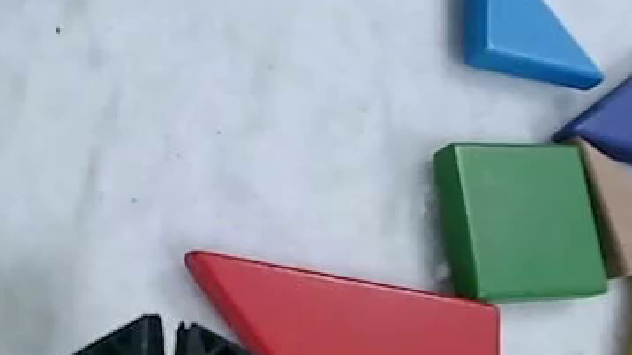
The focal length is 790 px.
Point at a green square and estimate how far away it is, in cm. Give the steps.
Position in the image: (518, 214)
Edge pixels: (507, 146), (531, 298)
Size in pixels = sqrt((531 - 507)^2 + (298 - 146)^2) = 154 px
Actual size: about 3.4 cm
Distance = focal length * actual size / size in pixels = 790 * 3.4 / 154 = 17.4 cm
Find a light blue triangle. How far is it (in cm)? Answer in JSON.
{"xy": [518, 37], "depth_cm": 19.4}
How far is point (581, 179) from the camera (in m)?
0.19
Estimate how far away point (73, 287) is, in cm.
15.6
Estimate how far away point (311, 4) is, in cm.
18.8
